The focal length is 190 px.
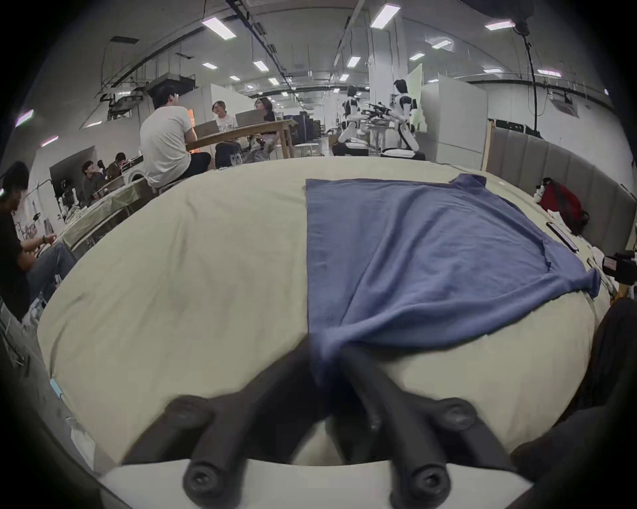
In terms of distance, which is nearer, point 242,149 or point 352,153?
point 242,149

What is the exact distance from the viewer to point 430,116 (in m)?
2.323

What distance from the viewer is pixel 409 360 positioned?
0.359 feet

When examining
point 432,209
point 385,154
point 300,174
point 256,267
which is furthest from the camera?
point 385,154

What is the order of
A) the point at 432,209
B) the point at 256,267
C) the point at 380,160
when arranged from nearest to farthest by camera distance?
the point at 256,267, the point at 432,209, the point at 380,160

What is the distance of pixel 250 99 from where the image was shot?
598.2cm

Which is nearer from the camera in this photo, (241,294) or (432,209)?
(241,294)

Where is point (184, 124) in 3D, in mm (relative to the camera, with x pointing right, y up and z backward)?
(-1017, 986, -959)

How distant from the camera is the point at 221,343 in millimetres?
137

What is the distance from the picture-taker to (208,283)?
0.196 meters

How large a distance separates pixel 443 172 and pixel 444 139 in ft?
8.612

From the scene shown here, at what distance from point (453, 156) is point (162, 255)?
3.700 meters

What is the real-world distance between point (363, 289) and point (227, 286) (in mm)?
144

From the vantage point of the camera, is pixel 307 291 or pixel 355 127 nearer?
pixel 307 291

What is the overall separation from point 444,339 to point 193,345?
20.9 cm

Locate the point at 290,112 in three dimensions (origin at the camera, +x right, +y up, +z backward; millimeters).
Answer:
(-1151, 5763, -6198)

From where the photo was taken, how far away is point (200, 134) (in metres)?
1.588

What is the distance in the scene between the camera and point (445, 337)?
11.4 cm

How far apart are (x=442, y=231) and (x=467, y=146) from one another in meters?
3.506

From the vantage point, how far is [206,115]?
14.587 feet

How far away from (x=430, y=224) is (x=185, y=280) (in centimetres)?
36.8

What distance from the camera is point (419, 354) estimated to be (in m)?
0.112

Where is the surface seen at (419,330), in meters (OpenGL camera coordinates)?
(0.073, -0.055, -0.119)
